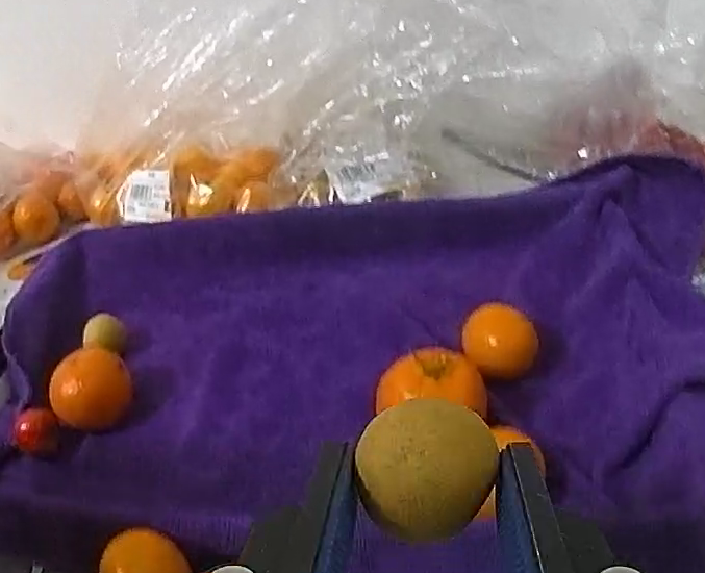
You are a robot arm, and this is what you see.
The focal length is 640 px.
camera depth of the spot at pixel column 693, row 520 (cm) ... 16
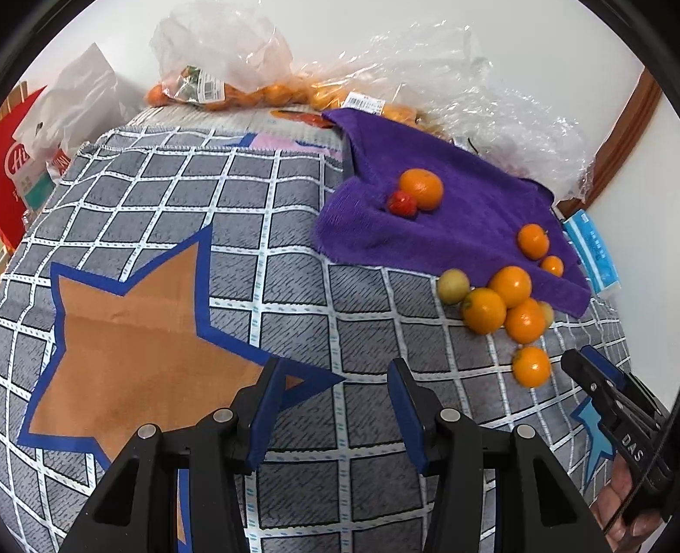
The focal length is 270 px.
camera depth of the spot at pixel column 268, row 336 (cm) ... 13
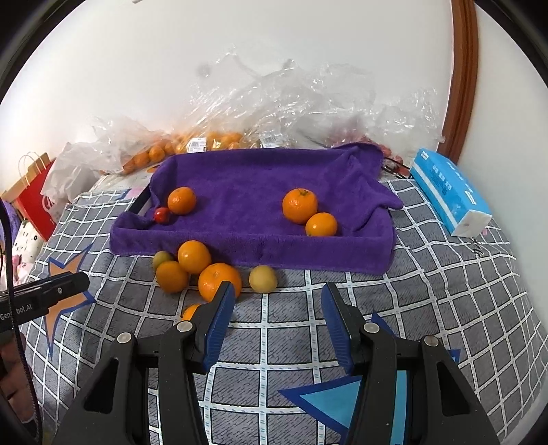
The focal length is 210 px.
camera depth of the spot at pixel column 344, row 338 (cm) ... 7
